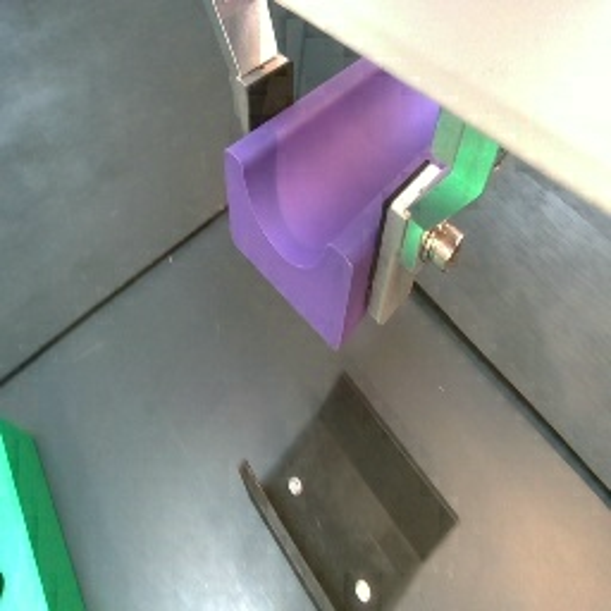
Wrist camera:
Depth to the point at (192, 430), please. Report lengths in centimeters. 33.1cm
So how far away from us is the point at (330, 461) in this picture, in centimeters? 31.4cm
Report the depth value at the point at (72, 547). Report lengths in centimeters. 29.2cm
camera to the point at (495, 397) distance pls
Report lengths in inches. 13.6in
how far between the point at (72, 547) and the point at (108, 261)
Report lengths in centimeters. 19.5cm
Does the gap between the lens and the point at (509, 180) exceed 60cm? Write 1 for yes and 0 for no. 0
